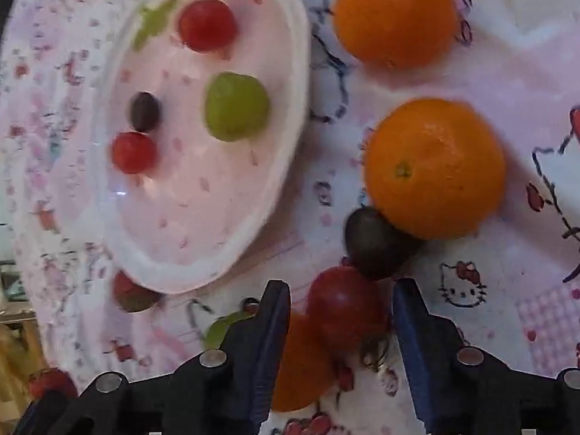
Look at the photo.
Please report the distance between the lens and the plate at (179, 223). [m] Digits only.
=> 0.198
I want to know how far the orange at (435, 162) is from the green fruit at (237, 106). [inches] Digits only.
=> 3.9
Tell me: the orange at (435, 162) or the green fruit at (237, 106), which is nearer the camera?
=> orange
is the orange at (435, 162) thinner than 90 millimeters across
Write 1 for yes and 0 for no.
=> 1
